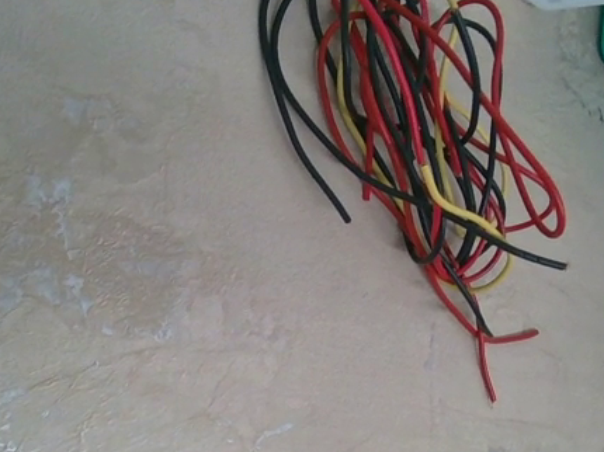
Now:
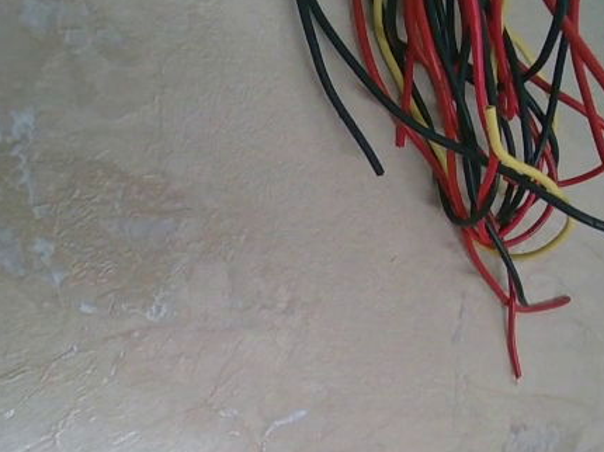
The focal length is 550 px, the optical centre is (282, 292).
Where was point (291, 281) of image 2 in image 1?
[275, 312]
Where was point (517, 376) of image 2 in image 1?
[493, 401]
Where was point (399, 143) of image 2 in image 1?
[365, 198]
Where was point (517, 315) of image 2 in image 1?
[486, 345]
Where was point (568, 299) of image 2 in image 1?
[536, 332]
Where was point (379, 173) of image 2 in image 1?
[347, 221]
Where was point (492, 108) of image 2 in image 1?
[427, 165]
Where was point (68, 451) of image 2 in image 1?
[90, 447]
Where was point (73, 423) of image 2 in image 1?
[95, 424]
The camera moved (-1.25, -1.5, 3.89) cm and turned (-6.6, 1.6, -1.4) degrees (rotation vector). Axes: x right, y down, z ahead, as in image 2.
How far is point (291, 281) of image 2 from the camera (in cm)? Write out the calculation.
Same point in image 1: (275, 312)
Lens distortion: small
With the camera's turn undone = (275, 312) rotated by (6.6, -1.6, 1.4) degrees = (260, 248)
Shift in y = 248 - 281 = -33 px
Pixels from centre = 248 - 292 = -44 px
Depth = (focal length · move down - pixels from centre · move ahead) / shift = (550 · (-1.5) - (-44) · 3.89) / (-33) = (-825 - (-171.16)) / (-33) = -653.84 / (-33) = 19.8 cm
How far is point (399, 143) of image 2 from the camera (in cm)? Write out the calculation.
Same point in image 1: (365, 198)
Lens distortion: small
With the camera's turn undone = (365, 198) rotated by (6.6, -1.6, 1.4) degrees = (354, 134)
Shift in x = 354 - 399 = -45 px
Pixels from centre = 354 - 282 = 72 px
Depth = (focal length · move right - pixels from centre · move ahead) / shift = (550 · (-1.25) - 72 · 3.89) / (-45) = (-687.5 - 280.08) / (-45) = -967.58 / (-45) = 21.5 cm
